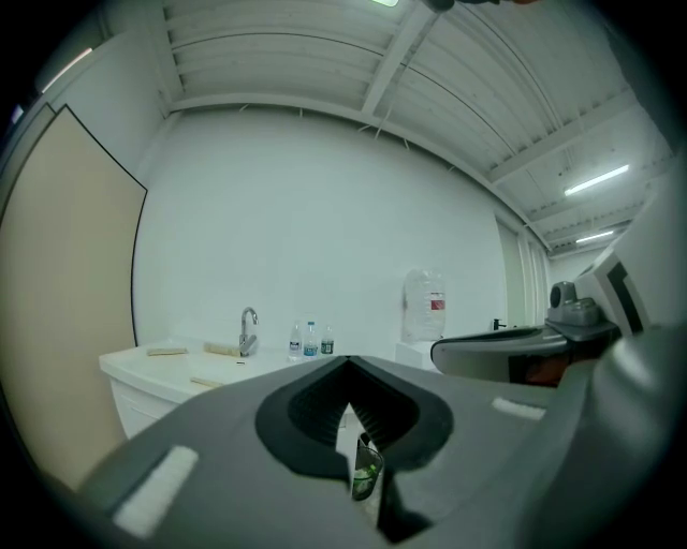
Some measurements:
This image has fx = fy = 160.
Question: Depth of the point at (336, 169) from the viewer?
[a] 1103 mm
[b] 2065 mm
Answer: [a] 1103 mm

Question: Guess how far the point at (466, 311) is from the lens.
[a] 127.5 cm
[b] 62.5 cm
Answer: [a] 127.5 cm

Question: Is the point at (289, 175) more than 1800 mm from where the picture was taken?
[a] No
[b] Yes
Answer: [a] No

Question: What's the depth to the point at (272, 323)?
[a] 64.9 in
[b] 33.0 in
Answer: [b] 33.0 in

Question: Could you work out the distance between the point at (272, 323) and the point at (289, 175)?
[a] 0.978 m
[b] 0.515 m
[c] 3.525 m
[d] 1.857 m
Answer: [a] 0.978 m

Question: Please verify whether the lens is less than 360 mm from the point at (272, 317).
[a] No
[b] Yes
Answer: [a] No

